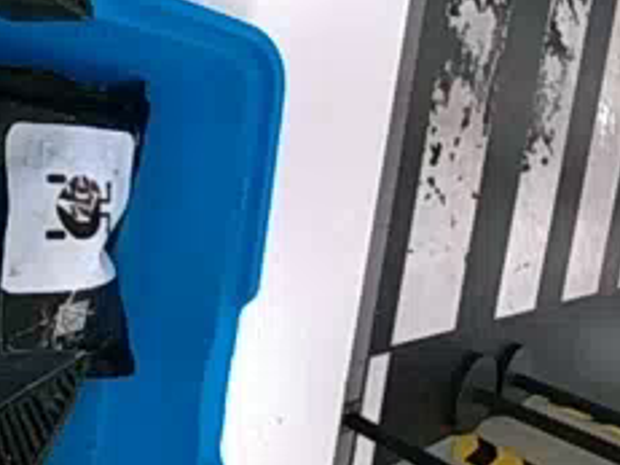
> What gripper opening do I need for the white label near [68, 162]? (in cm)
The white label near [68, 162]: about 4.9 cm.
